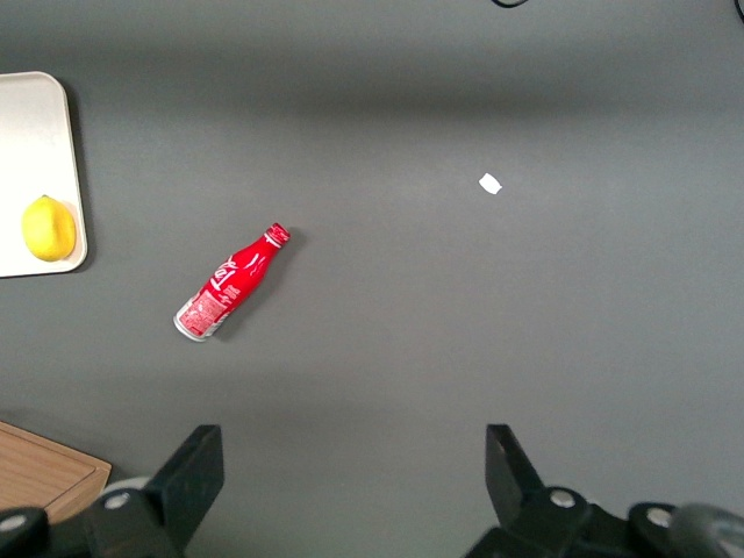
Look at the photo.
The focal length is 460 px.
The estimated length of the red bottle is 7.0 inches.
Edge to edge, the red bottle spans 1.9 inches.
